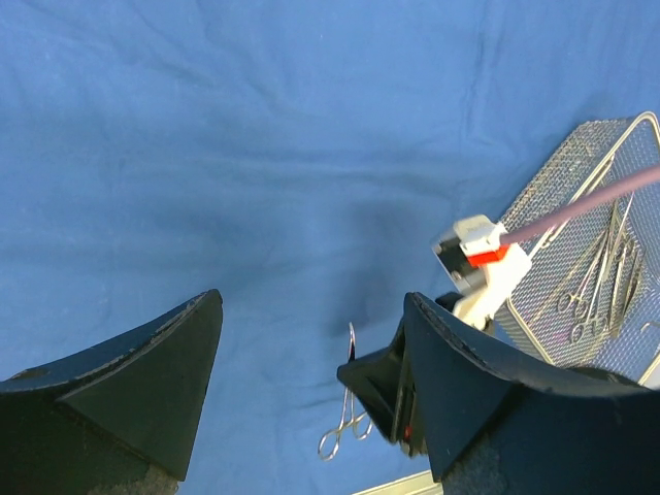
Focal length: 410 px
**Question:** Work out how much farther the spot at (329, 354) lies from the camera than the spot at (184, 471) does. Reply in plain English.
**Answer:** Looks like 0.280m.

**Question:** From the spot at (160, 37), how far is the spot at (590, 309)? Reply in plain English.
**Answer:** Just about 0.603m.

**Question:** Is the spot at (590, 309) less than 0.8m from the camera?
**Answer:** Yep.

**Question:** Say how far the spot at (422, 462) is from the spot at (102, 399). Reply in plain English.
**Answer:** Around 0.512m, point to point.

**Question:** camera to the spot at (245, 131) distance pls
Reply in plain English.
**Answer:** It's roughly 0.300m from the lens.

